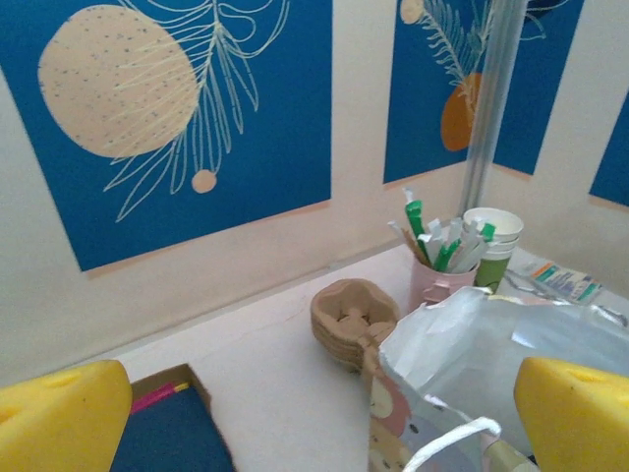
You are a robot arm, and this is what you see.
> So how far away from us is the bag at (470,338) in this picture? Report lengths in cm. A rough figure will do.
28 cm
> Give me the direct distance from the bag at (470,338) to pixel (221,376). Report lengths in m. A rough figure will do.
0.36 m
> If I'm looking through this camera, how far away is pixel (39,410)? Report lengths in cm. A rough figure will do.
7 cm
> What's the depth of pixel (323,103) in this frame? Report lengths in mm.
624 mm
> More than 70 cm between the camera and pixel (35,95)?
no
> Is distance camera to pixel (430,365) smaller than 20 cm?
no
